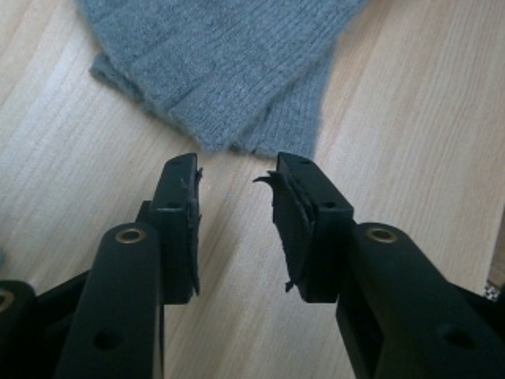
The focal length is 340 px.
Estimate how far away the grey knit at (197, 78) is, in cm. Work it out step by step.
True span ≈ 9.7 cm
Endpoints: (98, 78), (325, 78)
Span in pixels = 325 - 98 = 227 px
Depth = focal length × true span / span in pixels = 340 × 9.7 / 227 = 14.5 cm
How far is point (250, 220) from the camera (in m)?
0.135
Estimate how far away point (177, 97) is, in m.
0.135
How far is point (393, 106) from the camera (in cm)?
15.5
